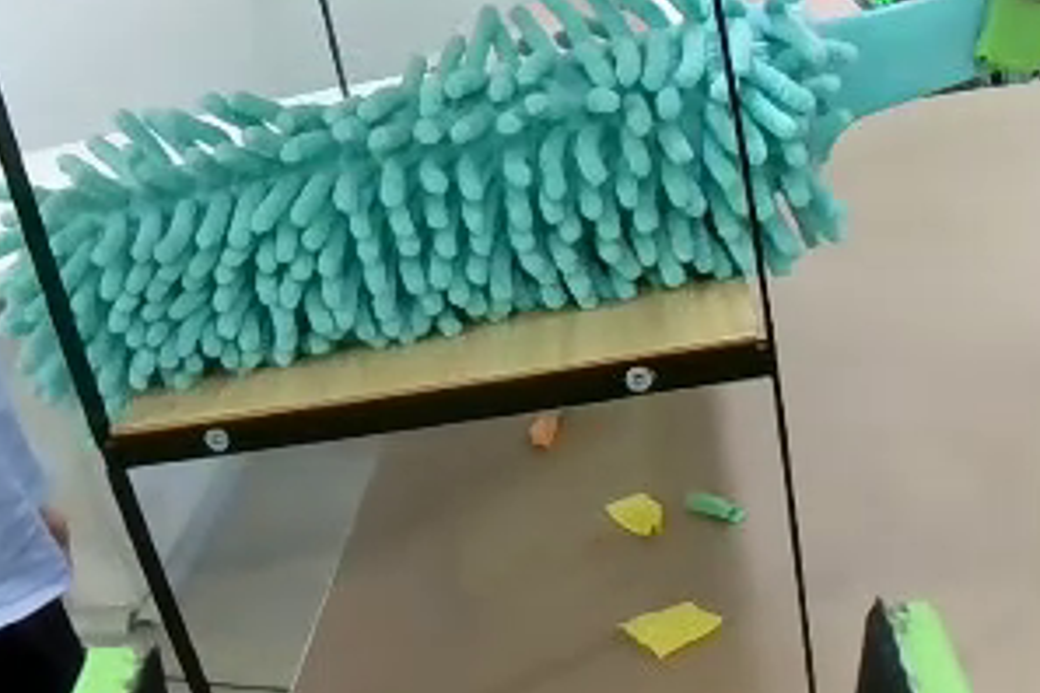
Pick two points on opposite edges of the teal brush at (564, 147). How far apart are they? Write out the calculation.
Actual size ≈ 30.7 cm
Edge pixels: (58, 253), (983, 61)
Size in pixels = √((983 - 58)² + (253 - 61)²) = 945 px
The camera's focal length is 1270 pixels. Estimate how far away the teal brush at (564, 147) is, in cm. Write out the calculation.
Depth = focal length · actual size / size in pixels = 1270 · 30.7 / 945 = 41.3 cm
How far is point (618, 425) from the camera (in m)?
0.654
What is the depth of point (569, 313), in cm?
38.6
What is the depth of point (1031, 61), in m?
0.368
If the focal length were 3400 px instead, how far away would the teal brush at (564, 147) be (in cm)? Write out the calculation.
Depth = focal length · actual size / size in pixels = 3400 · 30.7 / 945 = 110.5 cm
